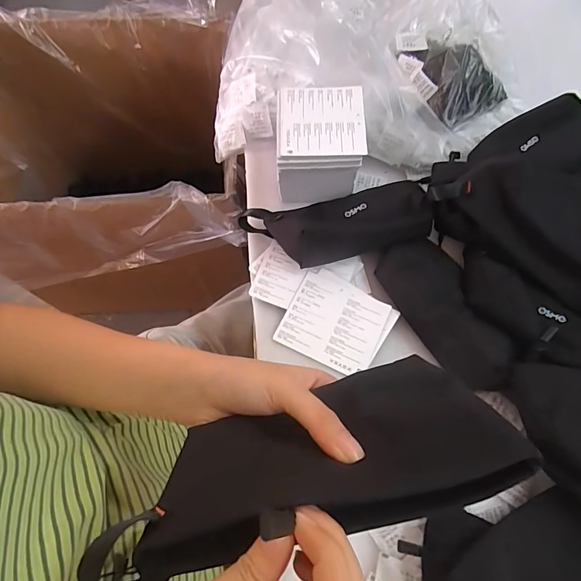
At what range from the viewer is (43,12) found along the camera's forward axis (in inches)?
34.05

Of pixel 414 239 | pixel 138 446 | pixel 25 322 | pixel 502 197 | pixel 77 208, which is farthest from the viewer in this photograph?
pixel 77 208

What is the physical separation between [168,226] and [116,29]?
0.530 m

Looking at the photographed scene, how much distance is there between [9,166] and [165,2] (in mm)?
520

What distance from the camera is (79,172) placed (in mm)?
1155

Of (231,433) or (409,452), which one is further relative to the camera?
(231,433)

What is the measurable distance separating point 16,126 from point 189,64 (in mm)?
511

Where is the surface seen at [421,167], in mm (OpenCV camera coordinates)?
(165, -155, 500)

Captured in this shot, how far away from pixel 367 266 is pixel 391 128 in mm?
179

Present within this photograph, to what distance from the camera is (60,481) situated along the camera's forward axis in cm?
25.8

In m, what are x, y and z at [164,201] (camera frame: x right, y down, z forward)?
(-0.227, -0.162, 0.707)

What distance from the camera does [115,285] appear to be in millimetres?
891

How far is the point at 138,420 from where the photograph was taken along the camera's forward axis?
36.0 cm

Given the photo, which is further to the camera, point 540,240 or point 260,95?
point 260,95

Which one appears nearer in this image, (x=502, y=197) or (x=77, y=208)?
(x=502, y=197)

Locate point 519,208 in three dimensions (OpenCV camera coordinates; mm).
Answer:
(234, -84, 411)

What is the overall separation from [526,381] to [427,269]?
0.140 metres

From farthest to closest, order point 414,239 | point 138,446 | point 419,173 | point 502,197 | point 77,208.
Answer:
point 77,208 → point 419,173 → point 414,239 → point 502,197 → point 138,446

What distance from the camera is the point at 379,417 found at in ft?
0.734

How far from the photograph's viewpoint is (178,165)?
3.869ft

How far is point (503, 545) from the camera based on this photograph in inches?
12.82

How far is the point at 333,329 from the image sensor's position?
16.95 inches

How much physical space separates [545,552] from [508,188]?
1.059 ft
